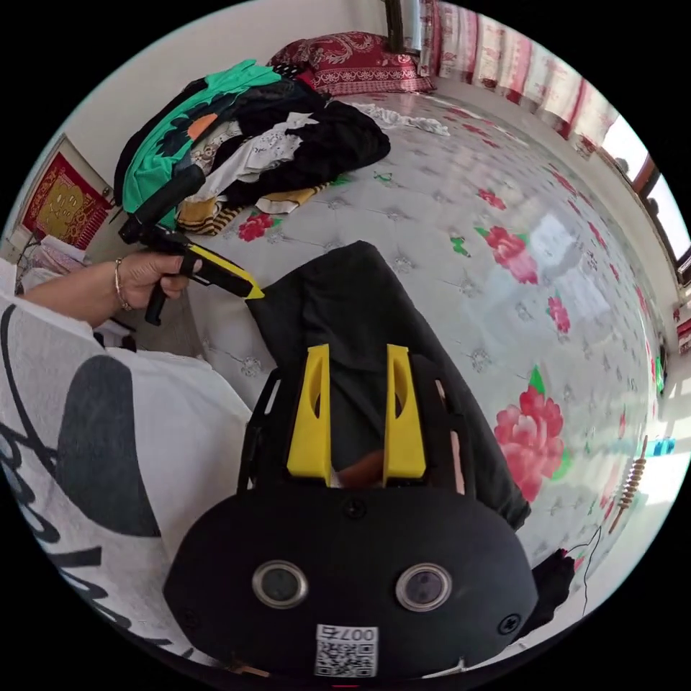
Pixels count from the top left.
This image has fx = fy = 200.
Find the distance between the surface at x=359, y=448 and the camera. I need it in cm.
24.8 centimeters.

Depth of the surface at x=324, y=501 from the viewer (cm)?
4.6 centimeters.

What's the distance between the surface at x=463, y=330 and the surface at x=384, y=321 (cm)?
13.1 centimeters.

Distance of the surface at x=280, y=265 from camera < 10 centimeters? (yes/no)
No.

